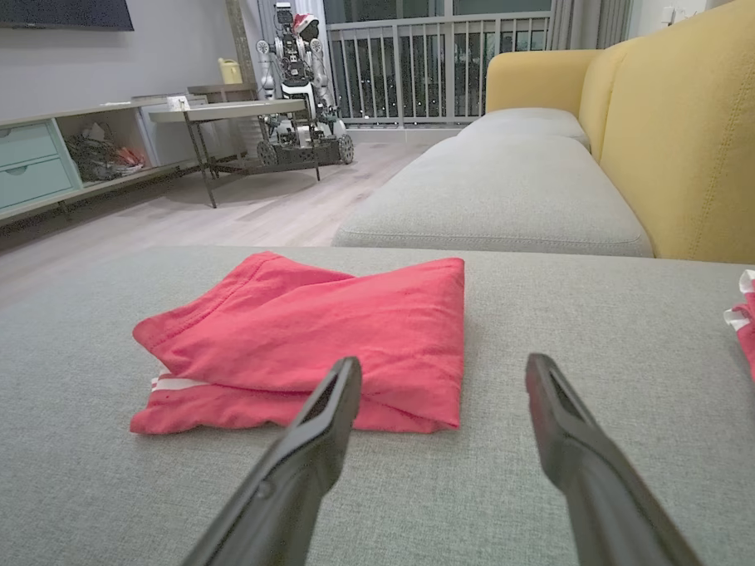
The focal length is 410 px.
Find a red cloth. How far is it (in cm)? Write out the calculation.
Location: (249, 346)
Edges: (139, 343), (462, 342)
Apparent size = √((462 - 139)² + (343 - 342)²) = 323 px
True size ≈ 22.6 cm
Distance from the camera = focal length · true size / apparent size = 410 · 22.6 / 323 = 28.7 cm
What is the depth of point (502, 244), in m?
0.653
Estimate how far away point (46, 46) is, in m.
1.980
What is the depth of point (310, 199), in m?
2.264
